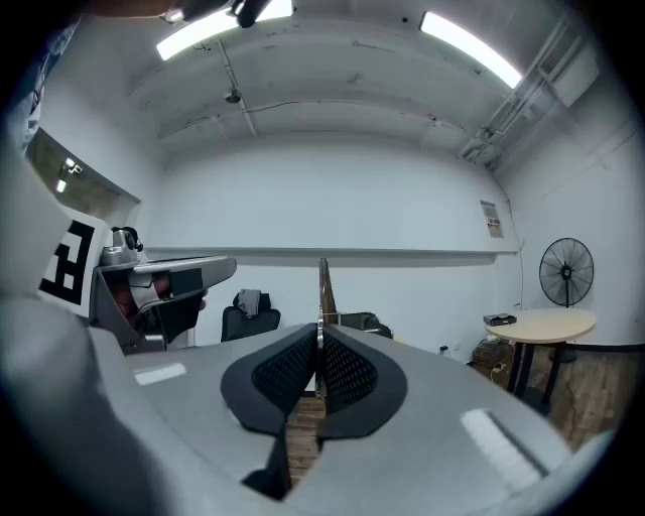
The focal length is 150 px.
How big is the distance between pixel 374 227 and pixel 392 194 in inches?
19.57

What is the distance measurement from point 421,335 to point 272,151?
275.1 cm

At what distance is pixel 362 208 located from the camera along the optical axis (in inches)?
58.02

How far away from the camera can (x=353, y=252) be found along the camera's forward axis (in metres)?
1.518

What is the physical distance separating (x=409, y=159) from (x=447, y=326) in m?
2.130

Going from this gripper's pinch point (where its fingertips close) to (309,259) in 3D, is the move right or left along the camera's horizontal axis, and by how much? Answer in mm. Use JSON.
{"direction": "left", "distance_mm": 111}

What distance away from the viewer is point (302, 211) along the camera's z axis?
1.455 m

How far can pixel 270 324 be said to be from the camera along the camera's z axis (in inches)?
46.45

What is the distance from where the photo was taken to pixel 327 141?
5.622 ft

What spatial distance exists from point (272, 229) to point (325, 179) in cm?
77.5

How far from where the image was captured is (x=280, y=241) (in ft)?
4.501

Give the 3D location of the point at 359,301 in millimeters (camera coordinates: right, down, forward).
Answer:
(362, 469, 1407)

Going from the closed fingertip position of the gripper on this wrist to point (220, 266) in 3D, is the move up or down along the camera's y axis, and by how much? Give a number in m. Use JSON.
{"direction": "up", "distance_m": 0.039}

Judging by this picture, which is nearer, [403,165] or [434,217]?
[434,217]

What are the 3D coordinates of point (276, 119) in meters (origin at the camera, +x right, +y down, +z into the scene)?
(-0.599, -1.782, 1.589)

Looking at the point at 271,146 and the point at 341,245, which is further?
the point at 271,146

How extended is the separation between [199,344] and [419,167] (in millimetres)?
3423

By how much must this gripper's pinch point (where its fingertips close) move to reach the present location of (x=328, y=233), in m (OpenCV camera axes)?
(0.065, -0.239, 1.291)

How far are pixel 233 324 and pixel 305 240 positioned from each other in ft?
3.265

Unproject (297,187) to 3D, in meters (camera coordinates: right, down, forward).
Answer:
(-0.253, -0.693, 1.525)

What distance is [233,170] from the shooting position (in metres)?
1.596

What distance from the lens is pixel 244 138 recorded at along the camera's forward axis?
174.0cm

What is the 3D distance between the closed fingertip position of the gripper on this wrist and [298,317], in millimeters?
1391

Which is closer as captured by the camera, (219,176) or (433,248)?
(433,248)

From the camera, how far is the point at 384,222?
143.8 centimetres
